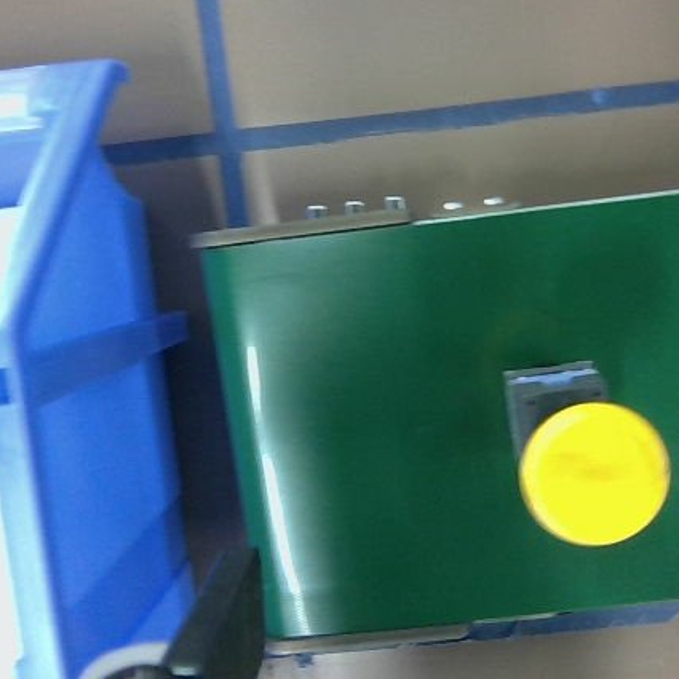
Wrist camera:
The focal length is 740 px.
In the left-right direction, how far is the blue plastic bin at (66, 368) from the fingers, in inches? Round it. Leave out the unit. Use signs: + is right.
-5

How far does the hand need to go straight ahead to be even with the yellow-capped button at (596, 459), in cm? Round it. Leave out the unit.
6

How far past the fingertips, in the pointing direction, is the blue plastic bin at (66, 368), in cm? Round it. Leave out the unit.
7

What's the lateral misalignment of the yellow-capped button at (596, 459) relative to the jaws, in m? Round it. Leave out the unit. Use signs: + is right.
0.04

